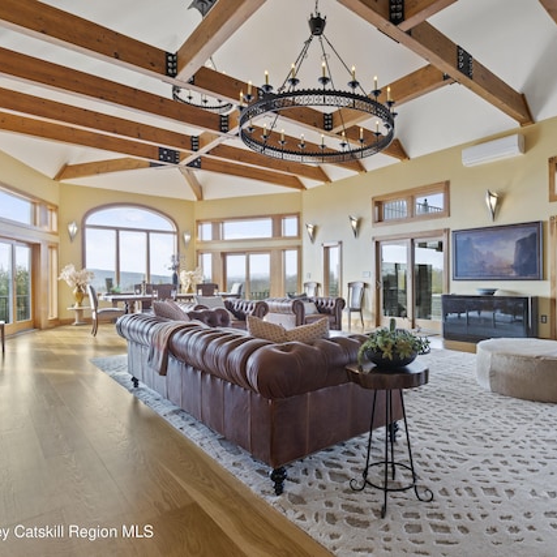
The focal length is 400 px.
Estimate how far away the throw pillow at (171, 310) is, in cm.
403.1
